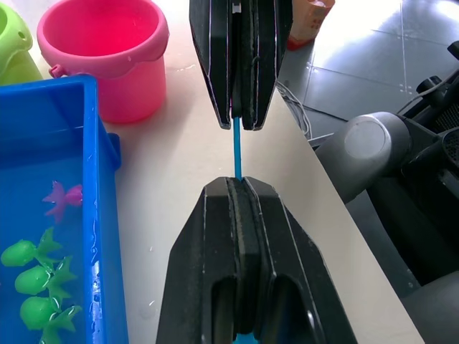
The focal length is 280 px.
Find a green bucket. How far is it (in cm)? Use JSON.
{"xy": [18, 67], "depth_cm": 22.7}
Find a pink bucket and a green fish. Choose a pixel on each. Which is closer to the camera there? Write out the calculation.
Pink bucket: at (122, 53), depth ≈ 22.4 cm
Green fish: at (37, 279), depth ≈ 18.3 cm
Comparison: 18.3 < 22.4
Answer: green fish
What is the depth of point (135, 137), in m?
0.301
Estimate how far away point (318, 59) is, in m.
1.203
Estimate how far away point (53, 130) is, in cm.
22.9
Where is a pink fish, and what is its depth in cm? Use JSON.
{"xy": [58, 197], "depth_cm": 22.6}
